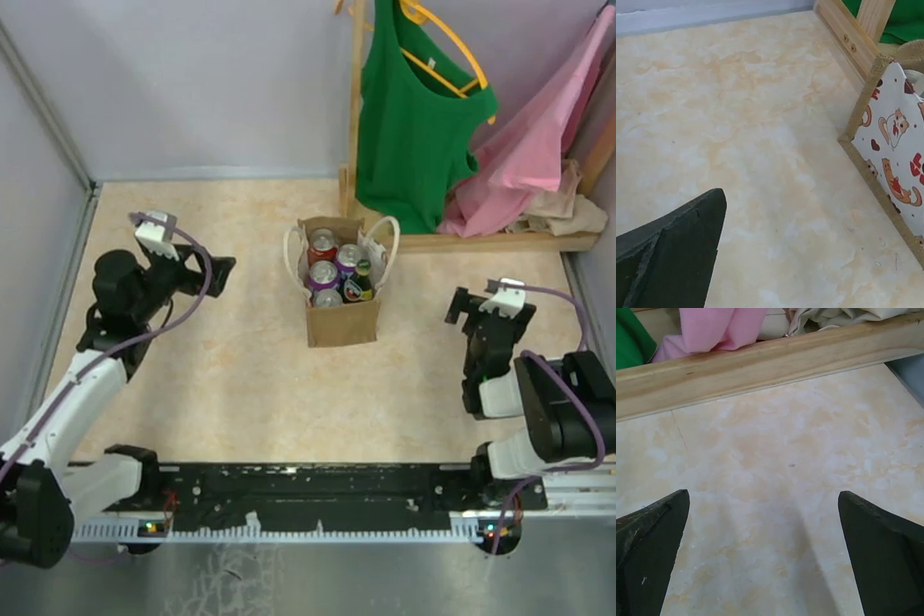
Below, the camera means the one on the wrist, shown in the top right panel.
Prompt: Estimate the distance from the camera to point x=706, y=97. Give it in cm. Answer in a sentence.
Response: From where the picture was taken, point x=706, y=97 is about 46.0cm away.

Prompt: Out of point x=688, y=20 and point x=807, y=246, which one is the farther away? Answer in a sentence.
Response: For point x=688, y=20 versus point x=807, y=246, the deeper object is point x=688, y=20.

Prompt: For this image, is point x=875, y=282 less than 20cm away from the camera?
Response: no

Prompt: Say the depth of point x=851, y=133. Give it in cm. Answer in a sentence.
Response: The camera's distance to point x=851, y=133 comes out to 41.5cm.

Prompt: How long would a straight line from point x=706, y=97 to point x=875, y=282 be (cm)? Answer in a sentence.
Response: Point x=706, y=97 and point x=875, y=282 are 30.3cm apart.

